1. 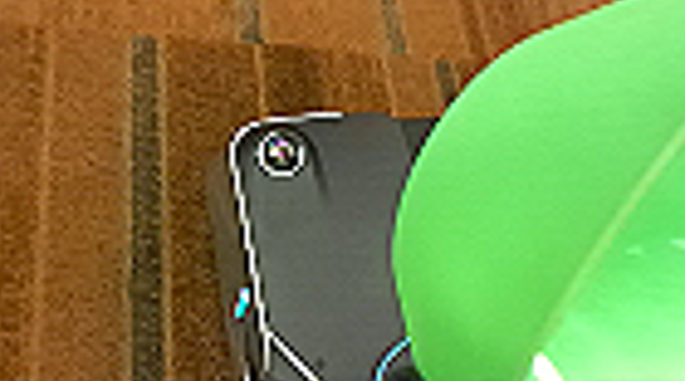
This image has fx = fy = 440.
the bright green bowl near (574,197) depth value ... 12.0 cm.
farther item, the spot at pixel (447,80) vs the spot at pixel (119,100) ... The spot at pixel (447,80).
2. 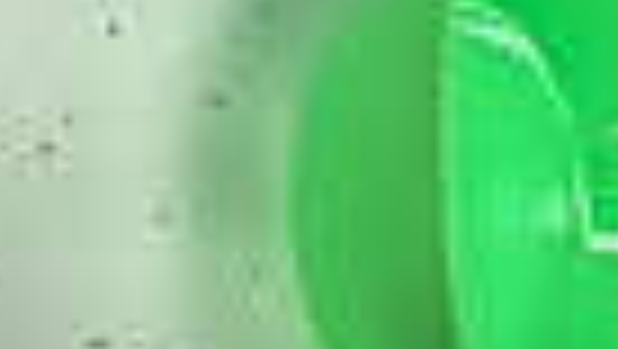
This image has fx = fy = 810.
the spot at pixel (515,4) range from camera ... 20.7 cm.
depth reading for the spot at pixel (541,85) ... 21.2 cm.
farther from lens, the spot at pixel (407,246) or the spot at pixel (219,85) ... The spot at pixel (219,85).
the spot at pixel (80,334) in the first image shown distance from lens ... 66.6 cm.
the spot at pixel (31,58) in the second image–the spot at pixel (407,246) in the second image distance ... 6.9 cm.
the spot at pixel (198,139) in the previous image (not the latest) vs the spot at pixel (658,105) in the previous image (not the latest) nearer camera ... The spot at pixel (658,105) in the previous image (not the latest).
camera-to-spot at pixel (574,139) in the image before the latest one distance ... 12.6 cm.
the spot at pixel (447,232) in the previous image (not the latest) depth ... 15.4 cm.
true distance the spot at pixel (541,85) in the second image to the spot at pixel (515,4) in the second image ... 2.3 cm.
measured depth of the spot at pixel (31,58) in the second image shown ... 13.6 cm.
